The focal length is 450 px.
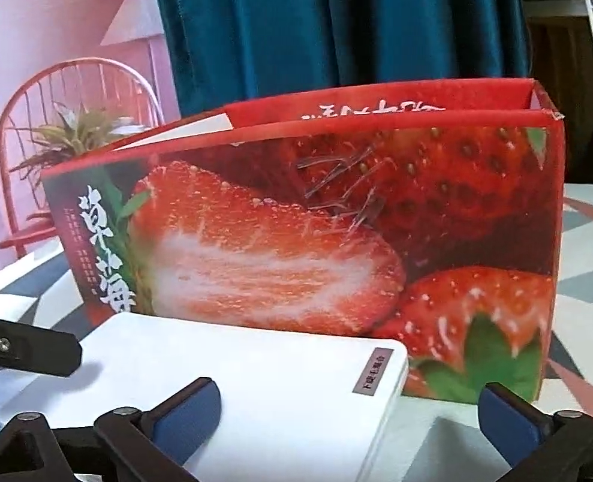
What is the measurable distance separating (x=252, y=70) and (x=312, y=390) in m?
0.502

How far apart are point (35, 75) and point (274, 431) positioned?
1.014m

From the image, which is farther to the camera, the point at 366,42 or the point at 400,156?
the point at 366,42

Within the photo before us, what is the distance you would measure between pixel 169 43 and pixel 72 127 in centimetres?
47.8

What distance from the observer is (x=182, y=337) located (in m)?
0.206

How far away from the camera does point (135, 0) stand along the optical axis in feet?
2.954

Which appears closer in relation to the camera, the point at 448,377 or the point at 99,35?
the point at 448,377

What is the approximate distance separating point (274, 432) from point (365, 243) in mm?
79

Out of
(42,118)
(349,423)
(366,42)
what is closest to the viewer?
(349,423)

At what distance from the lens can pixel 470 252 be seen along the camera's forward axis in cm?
15.4

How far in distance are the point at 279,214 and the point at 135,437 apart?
12.1cm

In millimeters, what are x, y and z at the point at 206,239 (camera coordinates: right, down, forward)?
(-43, -1, 212)

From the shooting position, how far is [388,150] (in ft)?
0.503

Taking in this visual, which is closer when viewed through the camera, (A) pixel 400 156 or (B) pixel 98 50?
(A) pixel 400 156

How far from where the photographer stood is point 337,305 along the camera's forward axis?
19.2cm

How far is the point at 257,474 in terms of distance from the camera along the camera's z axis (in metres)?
0.120

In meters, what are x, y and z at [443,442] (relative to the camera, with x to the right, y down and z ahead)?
(0.060, 0.084, 0.165)

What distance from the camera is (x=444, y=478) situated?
0.486 ft

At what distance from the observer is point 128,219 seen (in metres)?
0.235

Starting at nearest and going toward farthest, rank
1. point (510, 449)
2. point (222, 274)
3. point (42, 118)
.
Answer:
point (510, 449), point (222, 274), point (42, 118)

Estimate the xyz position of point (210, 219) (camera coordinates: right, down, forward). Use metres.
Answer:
(-0.040, -0.010, 0.205)

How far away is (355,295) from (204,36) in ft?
1.686

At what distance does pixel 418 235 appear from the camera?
161 mm
